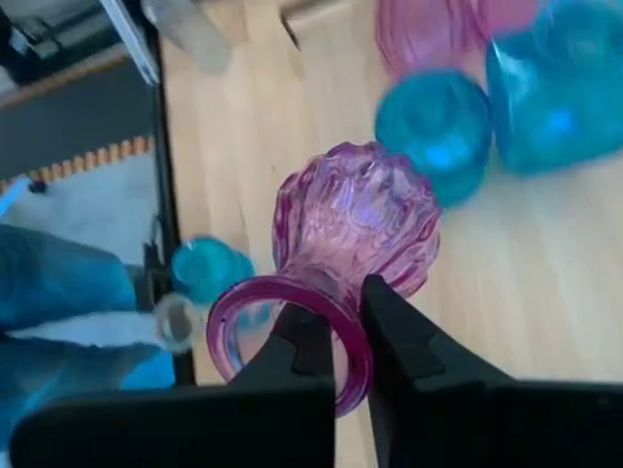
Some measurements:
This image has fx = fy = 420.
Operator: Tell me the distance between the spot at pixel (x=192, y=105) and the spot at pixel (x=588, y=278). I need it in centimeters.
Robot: Approximately 50.8 centimeters
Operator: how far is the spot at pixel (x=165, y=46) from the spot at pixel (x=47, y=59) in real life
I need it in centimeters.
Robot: Approximately 22.0 centimeters
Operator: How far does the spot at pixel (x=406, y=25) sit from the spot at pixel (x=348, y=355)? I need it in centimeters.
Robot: Approximately 25.7 centimeters
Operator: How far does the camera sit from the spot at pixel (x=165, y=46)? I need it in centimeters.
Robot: Approximately 62.2 centimeters
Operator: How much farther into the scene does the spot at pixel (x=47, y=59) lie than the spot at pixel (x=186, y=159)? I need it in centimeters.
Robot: Approximately 10.3 centimeters
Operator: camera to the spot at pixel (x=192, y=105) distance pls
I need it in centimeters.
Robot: Approximately 58.2 centimeters
